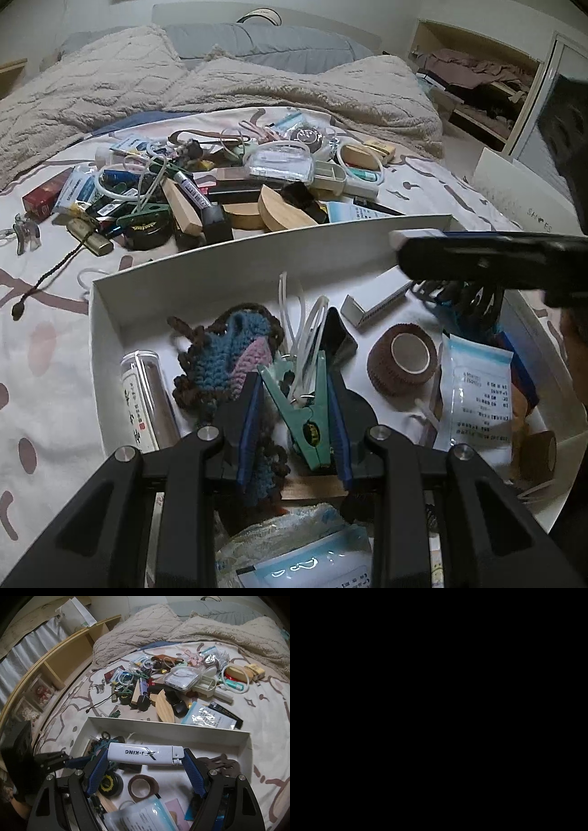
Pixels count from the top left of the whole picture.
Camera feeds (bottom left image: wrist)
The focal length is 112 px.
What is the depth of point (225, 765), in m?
0.093
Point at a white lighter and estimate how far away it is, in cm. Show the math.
Location: (145, 754)
Opposite edges: (145, 765), (145, 745)
Span in the image = 765 - 745 = 20 px
Physical span ≈ 2.0 cm
Depth = focal length * physical span / span in the image = 112 * 2.0 / 20 = 11.2 cm
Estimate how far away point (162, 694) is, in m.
0.229
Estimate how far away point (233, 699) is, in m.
0.190
